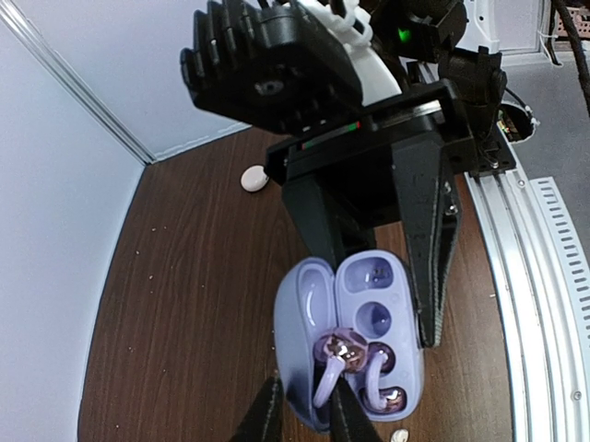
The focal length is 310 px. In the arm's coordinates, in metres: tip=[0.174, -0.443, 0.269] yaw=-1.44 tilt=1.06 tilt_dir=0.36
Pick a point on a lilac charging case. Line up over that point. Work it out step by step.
Lilac charging case: at (365, 298)
Going straight down, the gripper lands at: (306, 390)
Gap right in the picture: about 0.021 m
Gap up in the picture: about 0.031 m
Picture right, in the arm's axes = (cos(yaw), sin(yaw)) = (cos(-1.44), sin(-1.44)) = (0.130, -0.991)
Picture up, in the arm's axes = (-sin(yaw), cos(yaw)) = (0.991, 0.130)
Move = gap right * picture right + gap up * picture up = 0.021 * (0.130, -0.991) + 0.031 * (0.991, 0.130) = (0.033, -0.017) m
New position = tip + move = (0.174, -0.443) + (0.033, -0.017) = (0.207, -0.460) m
Length of the move = sqrt(0.033^2 + (-0.017)^2) = 0.037 m
Already lined up (within 0.02 m)? 0.037 >= 0.02, so no
